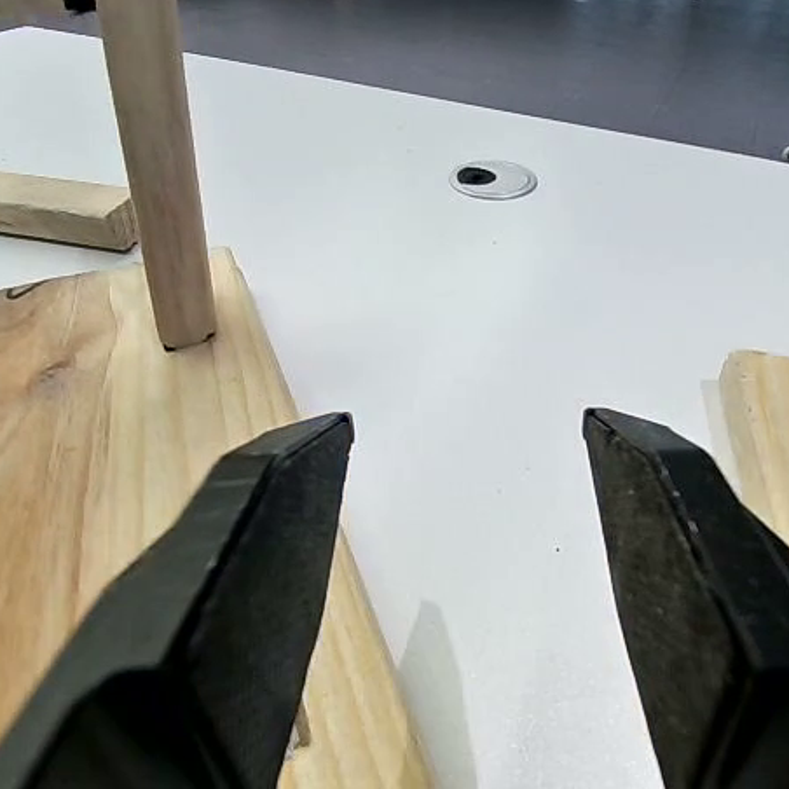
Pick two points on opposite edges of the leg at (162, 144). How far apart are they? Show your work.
Real size ≈ 2.1 cm
Edge pixels: (123, 151), (190, 140)
Size in the image = √((190 - 123)² + (151 - 140)²) = 68 px
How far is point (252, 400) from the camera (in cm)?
19.0
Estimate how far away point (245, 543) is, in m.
0.06
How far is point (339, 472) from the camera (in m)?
0.10
